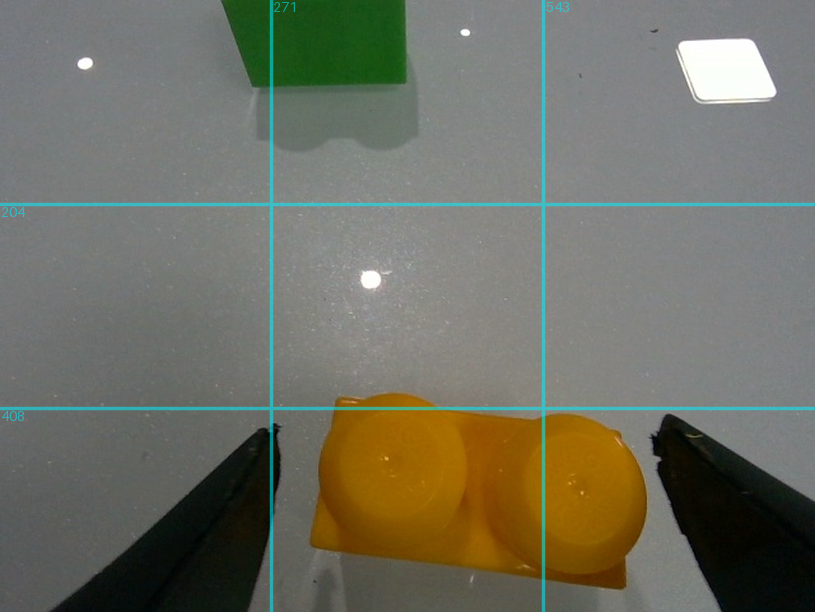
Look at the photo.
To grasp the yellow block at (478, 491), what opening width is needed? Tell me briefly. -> A grasp on the yellow block at (478, 491) requires a jaw opening of about 2.9 cm.
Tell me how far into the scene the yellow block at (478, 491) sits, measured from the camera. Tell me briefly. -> From the lens, the yellow block at (478, 491) is about 9.7 cm away.
